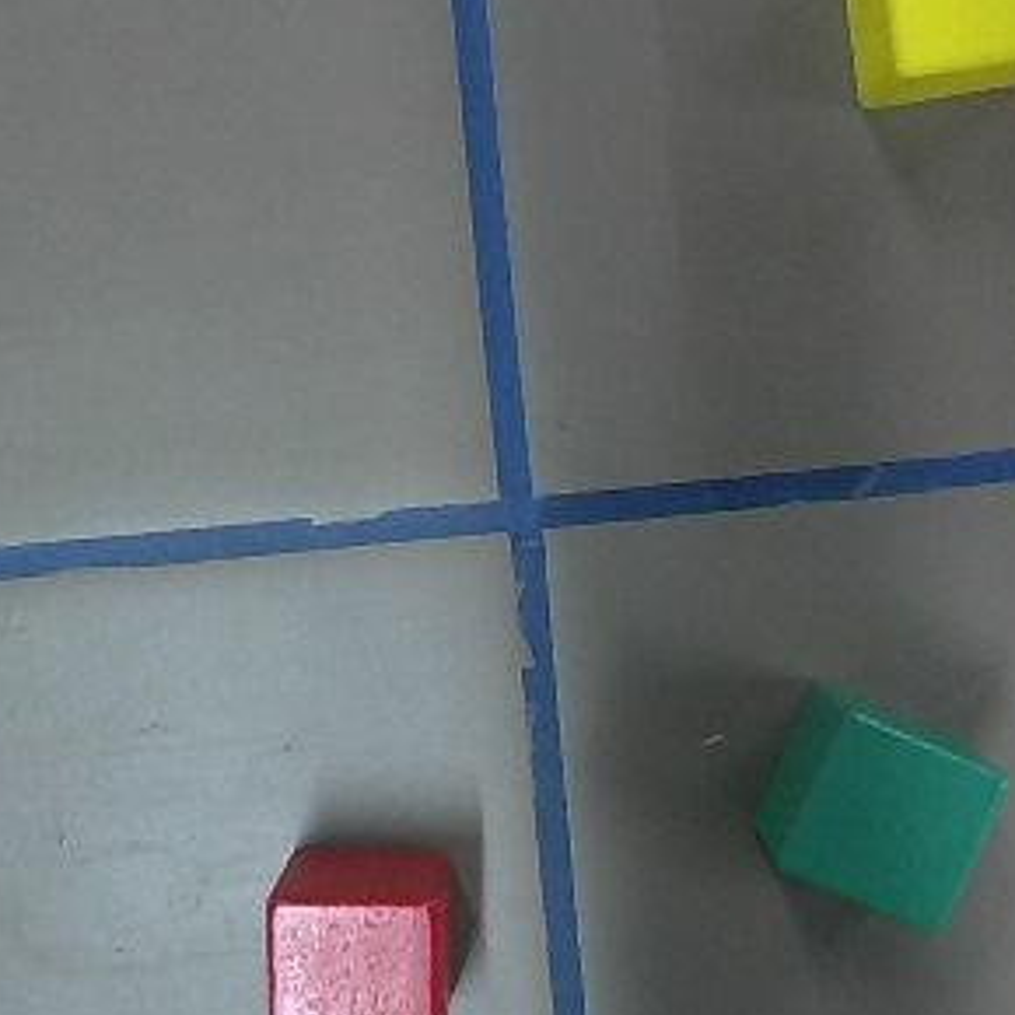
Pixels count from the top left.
what depth is the green cube at pixel x=880, y=813 at
Use cm. Return JSON. -> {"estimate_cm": 44.2}
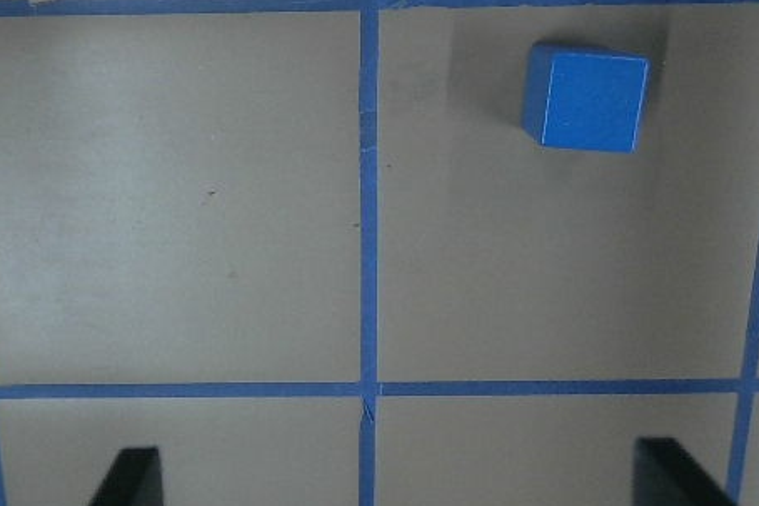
what depth is the blue block at
Use cm. Return JSON. -> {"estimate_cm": 39.4}
